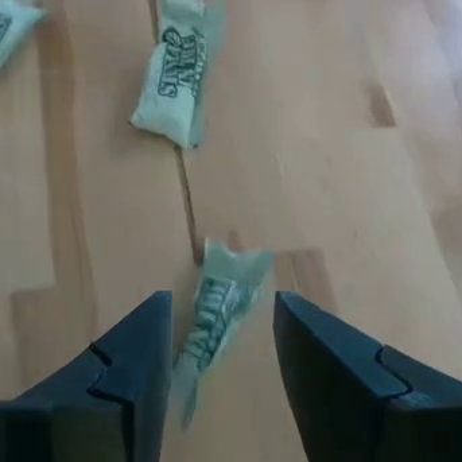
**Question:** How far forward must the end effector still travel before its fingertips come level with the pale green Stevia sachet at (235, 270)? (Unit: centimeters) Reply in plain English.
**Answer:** Close to 2.8 centimetres.

